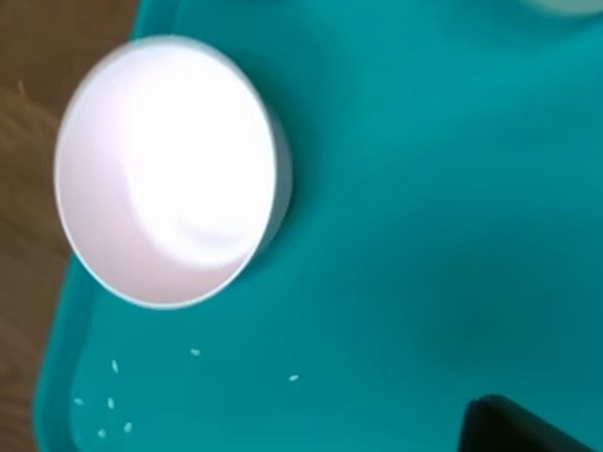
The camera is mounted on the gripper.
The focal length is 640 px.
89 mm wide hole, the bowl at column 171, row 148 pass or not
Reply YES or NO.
NO
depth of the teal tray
257 mm
